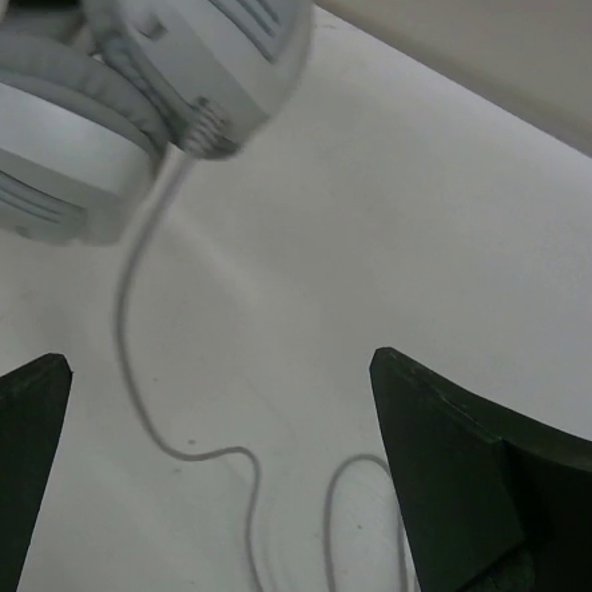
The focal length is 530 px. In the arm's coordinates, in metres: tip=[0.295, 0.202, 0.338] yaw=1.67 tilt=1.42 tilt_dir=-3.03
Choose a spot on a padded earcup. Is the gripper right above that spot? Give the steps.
Padded earcup: pixel (38, 66)
Where the gripper would land: (291, 524)
Offset right in the image ≈ -0.047 m
Offset up in the image ≈ 0.079 m
Image right, in the arm's axes = (cos(yaw), sin(yaw)) = (cos(1.67), sin(1.67)) = (-0.099, 0.995)
Image up, in the arm's axes = (-sin(yaw), cos(yaw)) = (-0.995, -0.099)
Move = offset right · image right + offset up · image up = -0.047 · (-0.099, 0.995) + 0.079 · (-0.995, -0.099) = (-0.074, -0.055) m
New position = tip + move = (0.295, 0.202) + (-0.074, -0.055) = (0.221, 0.147) m
Distance to move = √((-0.074)² + (-0.055)²) = 0.092 m
Lined up (within 0.02 m)? 0.092 ≥ 0.02, so no
